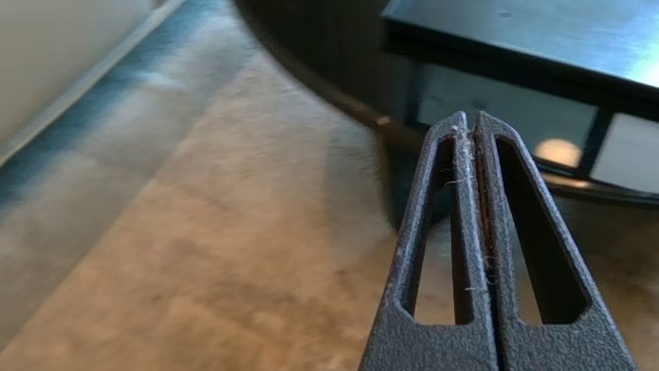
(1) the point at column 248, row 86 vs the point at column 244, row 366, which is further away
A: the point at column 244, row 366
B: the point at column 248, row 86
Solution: B
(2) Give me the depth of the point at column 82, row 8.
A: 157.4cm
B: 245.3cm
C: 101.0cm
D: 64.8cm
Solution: C
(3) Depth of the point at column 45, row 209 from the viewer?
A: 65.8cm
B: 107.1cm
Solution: B
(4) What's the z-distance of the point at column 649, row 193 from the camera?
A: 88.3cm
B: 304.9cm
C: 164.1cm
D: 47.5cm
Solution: D
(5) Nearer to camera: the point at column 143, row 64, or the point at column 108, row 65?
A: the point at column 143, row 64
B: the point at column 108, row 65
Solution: B
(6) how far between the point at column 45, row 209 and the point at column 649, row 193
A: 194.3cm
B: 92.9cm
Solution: B
